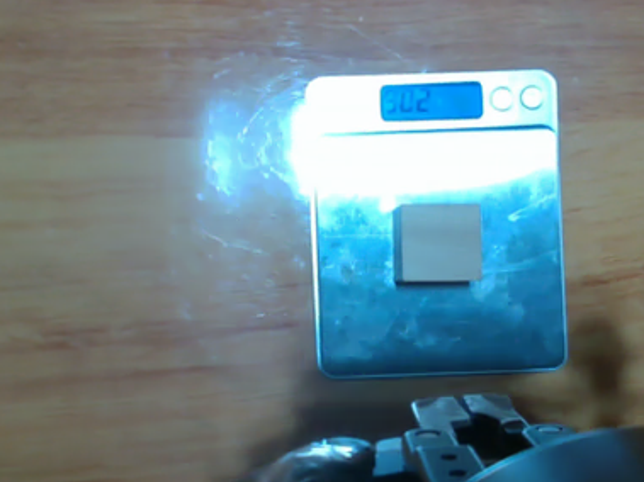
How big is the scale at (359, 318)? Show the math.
True size: about 12.7 cm
Edge pixels: (424, 73), (436, 375)
Size in the image = sqrt((436 - 424)^2 + (375 - 73)^2) = 302 px
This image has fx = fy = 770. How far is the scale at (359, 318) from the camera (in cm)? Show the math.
Distance from the camera = focal length * true size / size in the image = 770 * 12.7 / 302 = 32.4 cm
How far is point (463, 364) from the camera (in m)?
0.321
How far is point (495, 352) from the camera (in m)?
0.321
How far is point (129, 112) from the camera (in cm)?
33.1
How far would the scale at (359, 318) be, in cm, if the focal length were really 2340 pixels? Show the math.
Distance from the camera = focal length * true size / size in the image = 2340 * 12.7 / 302 = 98.4 cm
